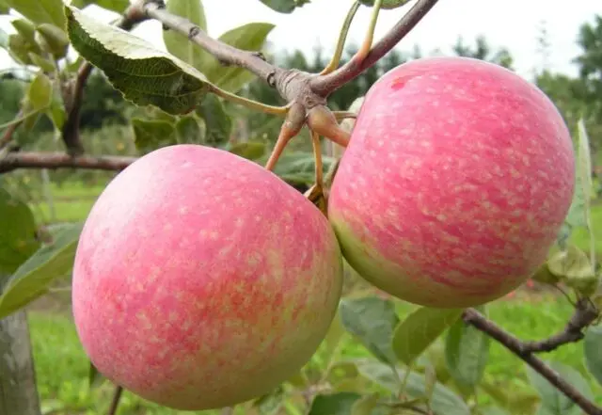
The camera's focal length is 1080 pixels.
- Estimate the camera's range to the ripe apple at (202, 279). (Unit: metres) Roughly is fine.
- ~0.29 m
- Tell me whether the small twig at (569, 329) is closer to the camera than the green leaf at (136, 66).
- nope
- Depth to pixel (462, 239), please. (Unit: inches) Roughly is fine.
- ~12 in
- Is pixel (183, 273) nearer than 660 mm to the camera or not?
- yep
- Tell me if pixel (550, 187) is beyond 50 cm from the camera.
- nope
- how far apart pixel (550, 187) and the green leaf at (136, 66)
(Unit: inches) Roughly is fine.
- ~5 in
